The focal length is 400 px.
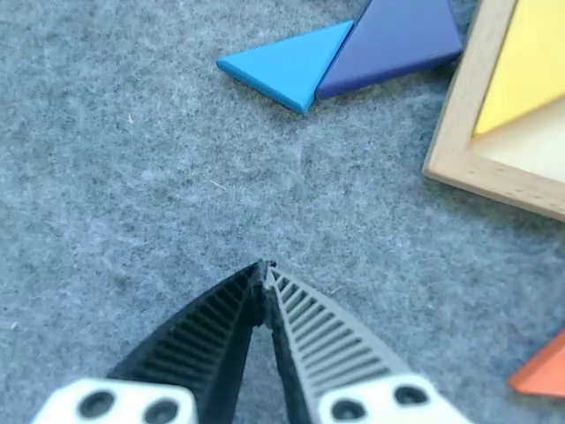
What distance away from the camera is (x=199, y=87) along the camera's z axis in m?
0.139

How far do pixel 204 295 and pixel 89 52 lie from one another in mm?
100

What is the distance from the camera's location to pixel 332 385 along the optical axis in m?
0.079

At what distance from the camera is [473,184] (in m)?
0.117

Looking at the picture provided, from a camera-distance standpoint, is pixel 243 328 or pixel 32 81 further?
pixel 32 81

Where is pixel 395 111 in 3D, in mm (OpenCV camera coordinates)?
(37, -33, 131)

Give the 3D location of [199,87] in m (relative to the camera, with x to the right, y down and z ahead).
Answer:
(-0.029, -0.044, 0.139)

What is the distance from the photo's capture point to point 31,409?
0.458 feet

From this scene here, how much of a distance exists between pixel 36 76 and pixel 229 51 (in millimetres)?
73

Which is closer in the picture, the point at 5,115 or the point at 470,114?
the point at 470,114

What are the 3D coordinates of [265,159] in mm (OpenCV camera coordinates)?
(-6, -18, 135)

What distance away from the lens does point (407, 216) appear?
128 mm

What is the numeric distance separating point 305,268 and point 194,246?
0.039m

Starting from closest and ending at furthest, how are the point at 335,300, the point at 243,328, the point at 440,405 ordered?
1. the point at 440,405
2. the point at 243,328
3. the point at 335,300

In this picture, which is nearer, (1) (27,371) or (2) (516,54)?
(2) (516,54)

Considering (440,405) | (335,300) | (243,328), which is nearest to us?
(440,405)

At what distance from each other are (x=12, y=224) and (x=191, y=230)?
67 millimetres

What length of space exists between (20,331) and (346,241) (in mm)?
119

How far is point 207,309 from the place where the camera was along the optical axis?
105 mm

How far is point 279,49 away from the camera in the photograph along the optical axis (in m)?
0.128

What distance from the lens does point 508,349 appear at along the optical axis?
4.80 inches

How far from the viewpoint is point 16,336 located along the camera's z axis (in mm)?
142

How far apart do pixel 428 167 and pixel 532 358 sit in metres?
0.066
